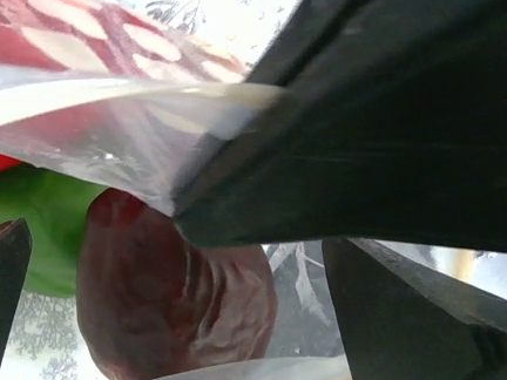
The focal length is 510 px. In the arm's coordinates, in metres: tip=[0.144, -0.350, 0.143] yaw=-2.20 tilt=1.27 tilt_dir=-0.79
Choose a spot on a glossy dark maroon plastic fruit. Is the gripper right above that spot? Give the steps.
Glossy dark maroon plastic fruit: pixel (176, 300)
Spot straight below the gripper: (173, 235)
Error right in the picture ≈ -0.003 m
Error up in the picture ≈ -0.020 m
Picture right, in the arm's axes = (cos(yaw), sin(yaw)) = (cos(-2.20), sin(-2.20)) = (-0.589, -0.808)
Picture up, in the arm's axes = (-sin(yaw), cos(yaw)) = (0.808, -0.589)
Move = error right · picture right + error up · picture up = -0.003 · (-0.589, -0.808) + (-0.020) · (0.808, -0.589) = (-0.014, 0.014) m
Goal = tip + move = (0.144, -0.350) + (-0.014, 0.014) = (0.130, -0.336) m
Distance to move = √((-0.014)² + 0.014²) = 0.01980 m
Lined up (within 0.02 m)? 0.01980 < 0.02, so yes
